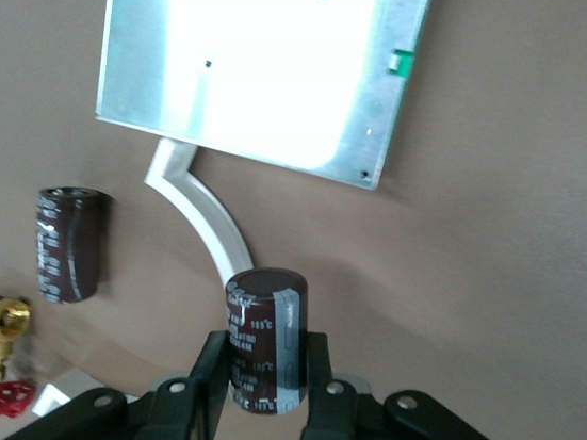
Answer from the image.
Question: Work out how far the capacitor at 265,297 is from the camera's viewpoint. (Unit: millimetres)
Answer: ~140 mm

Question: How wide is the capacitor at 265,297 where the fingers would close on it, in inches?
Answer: ~1.1 in

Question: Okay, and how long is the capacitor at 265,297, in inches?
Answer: ~2.1 in

